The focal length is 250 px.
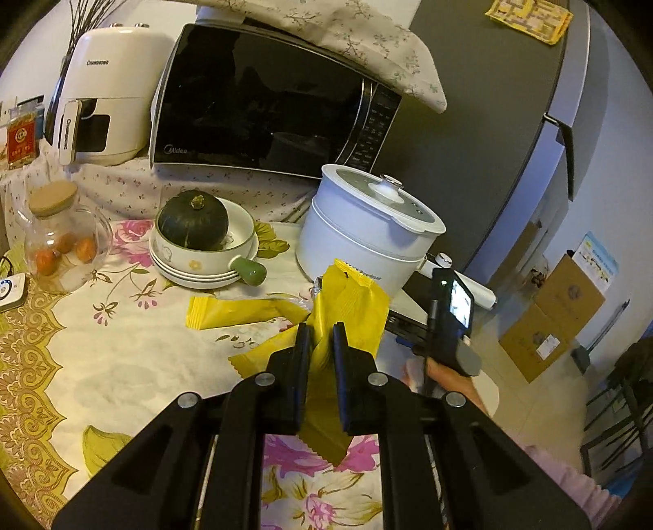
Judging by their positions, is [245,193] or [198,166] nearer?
[198,166]

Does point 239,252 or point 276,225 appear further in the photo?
point 276,225

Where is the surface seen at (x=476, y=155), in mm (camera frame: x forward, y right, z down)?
(466, 366, -270)

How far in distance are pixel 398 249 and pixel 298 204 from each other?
0.976 ft

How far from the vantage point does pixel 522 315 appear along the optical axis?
96.4cm

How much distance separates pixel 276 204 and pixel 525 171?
563 millimetres

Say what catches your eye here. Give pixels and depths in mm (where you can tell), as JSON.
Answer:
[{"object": "glass jar", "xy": [61, 241]}, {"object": "flowered tablecloth", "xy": [122, 367], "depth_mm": 195}, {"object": "white electric pot", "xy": [367, 228], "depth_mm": 338}, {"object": "green squash", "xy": [194, 220], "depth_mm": 290}, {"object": "yellow snack wrapper", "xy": [351, 302]}, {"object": "white air fryer", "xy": [106, 94]}]

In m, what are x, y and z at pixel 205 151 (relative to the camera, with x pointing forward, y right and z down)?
(0.355, -0.193, -0.197)

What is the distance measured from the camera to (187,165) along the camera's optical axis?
1.253 feet

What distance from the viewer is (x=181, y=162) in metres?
0.344

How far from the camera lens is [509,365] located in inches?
36.97

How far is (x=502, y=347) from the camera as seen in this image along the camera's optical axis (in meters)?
1.041

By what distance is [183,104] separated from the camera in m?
0.279

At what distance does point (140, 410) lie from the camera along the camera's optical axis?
0.564 feet

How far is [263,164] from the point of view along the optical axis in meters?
0.424

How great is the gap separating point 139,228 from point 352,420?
464mm

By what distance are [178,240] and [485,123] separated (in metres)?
0.665

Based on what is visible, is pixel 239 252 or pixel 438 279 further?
pixel 239 252
